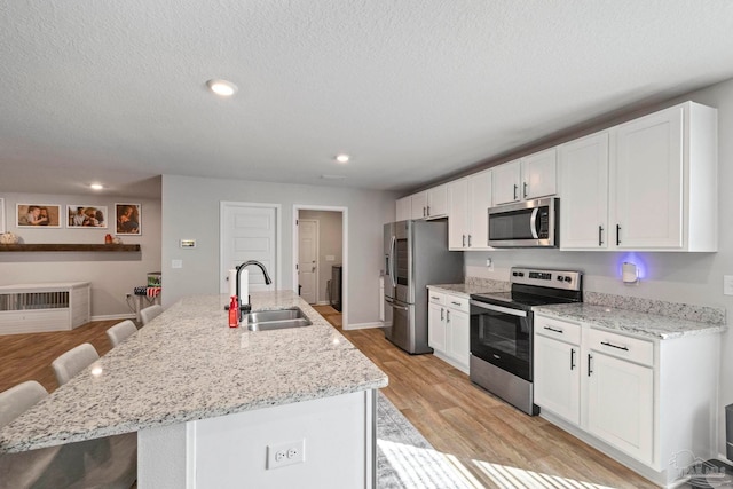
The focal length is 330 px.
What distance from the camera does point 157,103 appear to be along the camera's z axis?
2.22m

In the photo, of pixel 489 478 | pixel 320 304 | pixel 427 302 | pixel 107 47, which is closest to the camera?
pixel 107 47

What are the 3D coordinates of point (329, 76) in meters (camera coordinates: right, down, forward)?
(-0.21, -0.97, 1.88)

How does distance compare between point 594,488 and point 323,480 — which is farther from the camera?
point 594,488

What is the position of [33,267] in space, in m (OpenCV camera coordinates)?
(-5.84, 0.40, 5.71)

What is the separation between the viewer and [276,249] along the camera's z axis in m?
4.96

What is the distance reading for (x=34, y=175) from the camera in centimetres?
436

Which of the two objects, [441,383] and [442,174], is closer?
[441,383]

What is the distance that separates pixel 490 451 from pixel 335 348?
1.49 meters

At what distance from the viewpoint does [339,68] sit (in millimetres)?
1790

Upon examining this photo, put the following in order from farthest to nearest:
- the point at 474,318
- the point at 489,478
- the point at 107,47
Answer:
the point at 474,318 > the point at 489,478 > the point at 107,47

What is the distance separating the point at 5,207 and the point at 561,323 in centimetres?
836

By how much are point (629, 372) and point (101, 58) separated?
3.42m

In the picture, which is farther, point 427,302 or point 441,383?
point 427,302

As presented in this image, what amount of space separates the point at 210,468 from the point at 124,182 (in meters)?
5.15

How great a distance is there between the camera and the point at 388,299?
15.5ft

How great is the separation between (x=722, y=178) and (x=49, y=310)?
8186mm

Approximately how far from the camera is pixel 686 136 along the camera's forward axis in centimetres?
189

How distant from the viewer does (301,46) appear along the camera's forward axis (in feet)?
5.21

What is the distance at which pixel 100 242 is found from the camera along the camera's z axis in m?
6.05

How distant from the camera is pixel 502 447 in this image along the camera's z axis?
2.22 metres

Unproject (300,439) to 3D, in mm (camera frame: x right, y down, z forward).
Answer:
(-227, 670, 1120)

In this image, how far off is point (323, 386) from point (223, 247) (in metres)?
4.09
